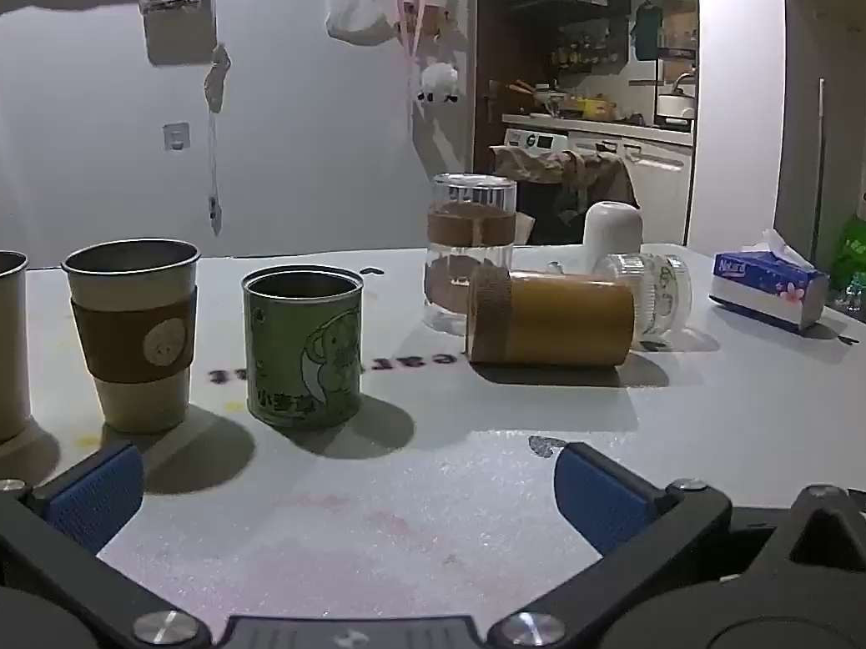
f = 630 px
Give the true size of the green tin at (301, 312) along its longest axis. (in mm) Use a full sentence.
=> The span of the green tin at (301, 312) along its longest direction is 98 millimetres.
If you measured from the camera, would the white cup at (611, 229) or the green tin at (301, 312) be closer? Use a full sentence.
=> Comparing the white cup at (611, 229) with the green tin at (301, 312), the nearer to the camera is the green tin.
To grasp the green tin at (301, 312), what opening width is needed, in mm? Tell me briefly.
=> For the green tin at (301, 312), the width is 63 millimetres.
